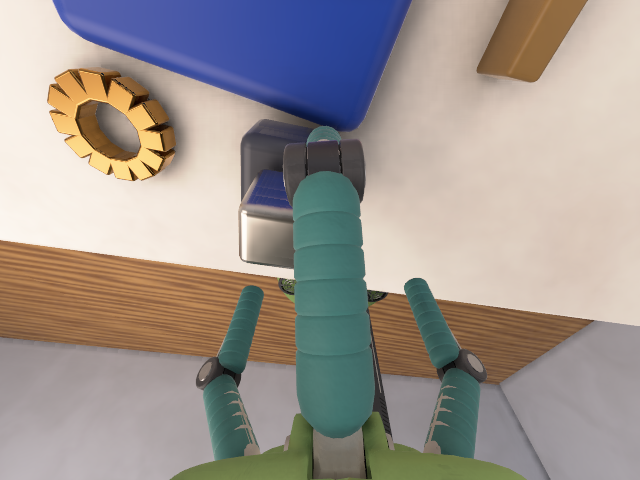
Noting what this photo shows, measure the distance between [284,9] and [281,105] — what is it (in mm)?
44

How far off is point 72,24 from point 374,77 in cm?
16.3

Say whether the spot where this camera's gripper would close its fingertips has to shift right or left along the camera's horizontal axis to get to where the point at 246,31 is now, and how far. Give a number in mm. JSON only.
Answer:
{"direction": "left", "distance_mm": 44}

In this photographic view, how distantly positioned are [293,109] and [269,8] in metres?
0.05

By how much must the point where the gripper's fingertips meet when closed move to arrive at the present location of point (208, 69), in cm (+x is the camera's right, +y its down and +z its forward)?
(-6.9, -10.3, 0.4)

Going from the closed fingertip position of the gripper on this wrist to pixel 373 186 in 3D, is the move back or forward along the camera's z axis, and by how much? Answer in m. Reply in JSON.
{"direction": "forward", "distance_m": 0.078}

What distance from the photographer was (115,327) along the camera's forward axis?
171.0 centimetres

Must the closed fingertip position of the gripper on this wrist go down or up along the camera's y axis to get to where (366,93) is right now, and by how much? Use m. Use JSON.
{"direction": "up", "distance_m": 0.094}

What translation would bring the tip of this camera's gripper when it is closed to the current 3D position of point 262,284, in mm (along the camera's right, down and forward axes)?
(-347, 258, 1292)

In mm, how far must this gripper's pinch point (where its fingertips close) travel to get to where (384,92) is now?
121

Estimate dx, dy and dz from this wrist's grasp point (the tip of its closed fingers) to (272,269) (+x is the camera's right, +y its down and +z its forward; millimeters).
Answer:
(-60, 27, 141)

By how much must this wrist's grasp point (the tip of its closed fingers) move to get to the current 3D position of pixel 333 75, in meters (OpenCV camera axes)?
(0.002, -0.100, 0.004)

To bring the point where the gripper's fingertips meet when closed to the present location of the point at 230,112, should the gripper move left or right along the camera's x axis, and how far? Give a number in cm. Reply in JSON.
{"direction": "left", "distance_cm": 7.1}

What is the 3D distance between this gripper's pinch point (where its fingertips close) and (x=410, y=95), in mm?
128

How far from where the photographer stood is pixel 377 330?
1.71 meters

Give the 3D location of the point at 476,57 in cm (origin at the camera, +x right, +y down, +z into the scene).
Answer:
(10.1, -11.8, 15.5)

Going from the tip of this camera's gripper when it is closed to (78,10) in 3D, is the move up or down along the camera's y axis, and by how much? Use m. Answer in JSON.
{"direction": "up", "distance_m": 0.122}

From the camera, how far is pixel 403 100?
170 mm

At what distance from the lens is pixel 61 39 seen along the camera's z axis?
0.496 feet

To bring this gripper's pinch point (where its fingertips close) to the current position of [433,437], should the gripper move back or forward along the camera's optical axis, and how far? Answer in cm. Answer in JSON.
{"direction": "back", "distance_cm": 5.4}
